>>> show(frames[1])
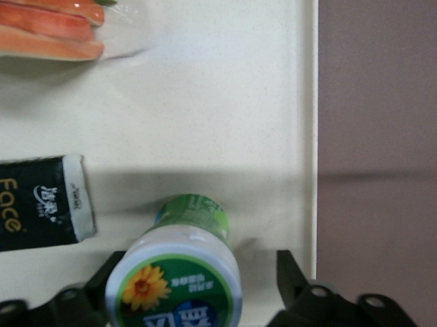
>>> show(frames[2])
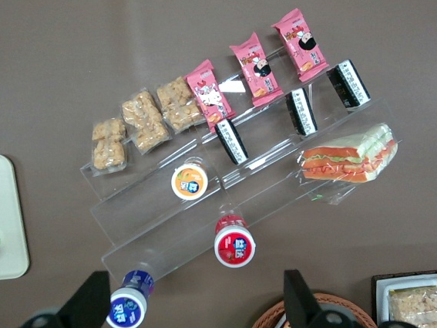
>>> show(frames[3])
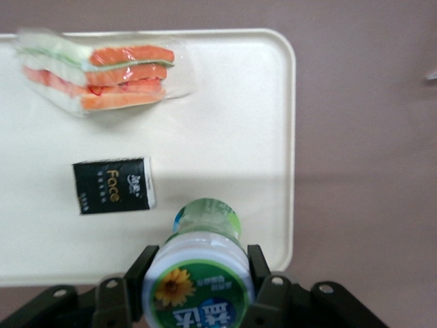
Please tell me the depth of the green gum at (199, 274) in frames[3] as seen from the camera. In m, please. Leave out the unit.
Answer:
0.118
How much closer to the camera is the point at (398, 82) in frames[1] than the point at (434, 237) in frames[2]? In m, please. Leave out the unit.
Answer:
0.454
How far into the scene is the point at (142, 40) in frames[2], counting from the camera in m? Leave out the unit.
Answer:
0.603
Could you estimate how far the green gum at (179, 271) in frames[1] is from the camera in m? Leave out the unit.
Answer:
0.102
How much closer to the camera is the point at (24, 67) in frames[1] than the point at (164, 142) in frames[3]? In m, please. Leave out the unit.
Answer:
0.118
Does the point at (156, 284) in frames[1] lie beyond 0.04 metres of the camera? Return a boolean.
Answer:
true
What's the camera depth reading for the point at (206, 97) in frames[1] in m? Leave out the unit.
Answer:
0.175
